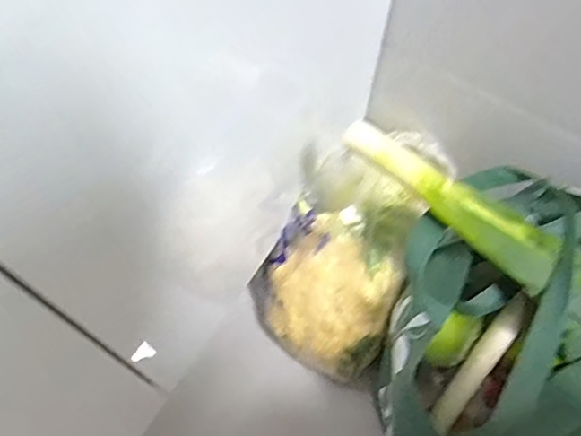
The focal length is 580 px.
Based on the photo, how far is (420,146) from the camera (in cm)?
67.0

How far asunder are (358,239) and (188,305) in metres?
0.219

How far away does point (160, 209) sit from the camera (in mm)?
668

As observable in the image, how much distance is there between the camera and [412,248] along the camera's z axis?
52.0 centimetres

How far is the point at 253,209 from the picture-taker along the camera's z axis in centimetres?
69.3

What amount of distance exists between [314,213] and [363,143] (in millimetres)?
192

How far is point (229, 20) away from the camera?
60.6cm

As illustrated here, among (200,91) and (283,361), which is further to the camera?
(283,361)

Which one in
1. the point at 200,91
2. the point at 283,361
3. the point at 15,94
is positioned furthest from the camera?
the point at 283,361

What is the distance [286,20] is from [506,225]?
0.301 m

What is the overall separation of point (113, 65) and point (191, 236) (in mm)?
208

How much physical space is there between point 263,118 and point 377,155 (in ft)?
0.696

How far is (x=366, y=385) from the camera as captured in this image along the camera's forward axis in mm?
684

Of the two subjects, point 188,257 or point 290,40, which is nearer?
point 290,40

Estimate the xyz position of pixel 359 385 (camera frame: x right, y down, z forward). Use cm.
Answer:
(8.2, 19.9, 69.3)

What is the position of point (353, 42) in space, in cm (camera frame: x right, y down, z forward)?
(6.7, -18.5, 61.4)

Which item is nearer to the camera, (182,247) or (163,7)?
(163,7)

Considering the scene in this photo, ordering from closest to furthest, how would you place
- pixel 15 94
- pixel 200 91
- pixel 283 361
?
pixel 15 94, pixel 200 91, pixel 283 361

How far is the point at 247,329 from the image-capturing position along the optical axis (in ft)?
2.339

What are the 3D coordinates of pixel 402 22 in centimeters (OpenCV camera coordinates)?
(11.3, -19.7, 58.8)

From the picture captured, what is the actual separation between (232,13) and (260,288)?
0.326 metres

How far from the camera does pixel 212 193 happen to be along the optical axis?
68.0cm

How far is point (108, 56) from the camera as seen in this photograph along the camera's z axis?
0.602 metres
